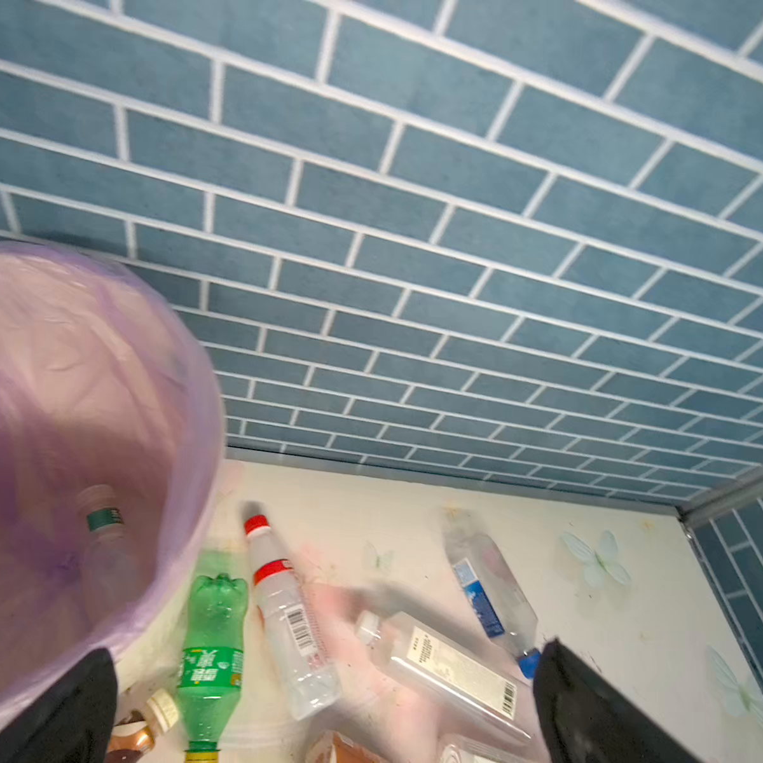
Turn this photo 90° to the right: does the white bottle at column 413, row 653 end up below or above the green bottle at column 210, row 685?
Below.
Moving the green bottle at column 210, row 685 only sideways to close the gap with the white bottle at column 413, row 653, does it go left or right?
Right.
